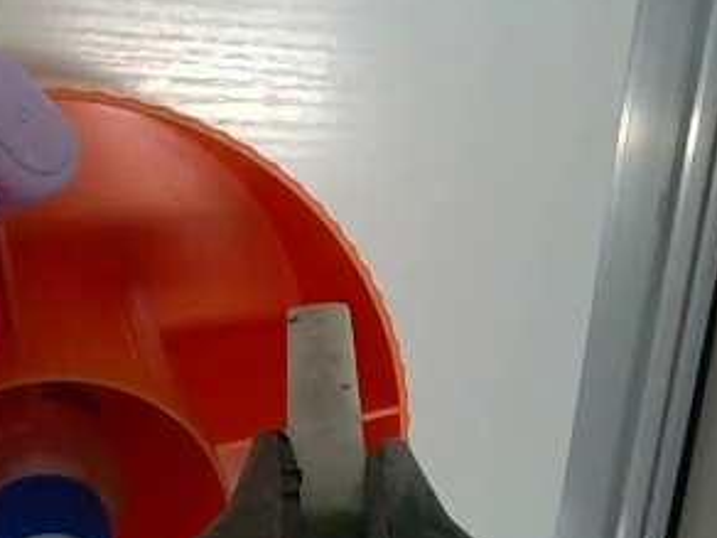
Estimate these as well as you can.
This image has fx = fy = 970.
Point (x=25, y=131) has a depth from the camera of 13.3cm.
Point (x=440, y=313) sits 31.1cm from the camera.
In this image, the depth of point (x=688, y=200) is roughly 35.2cm.
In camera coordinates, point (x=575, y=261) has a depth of 32.4cm.
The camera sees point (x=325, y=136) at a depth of 28.3cm.
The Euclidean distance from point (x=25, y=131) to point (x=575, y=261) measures 22.6cm.
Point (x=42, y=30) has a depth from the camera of 25.0cm.
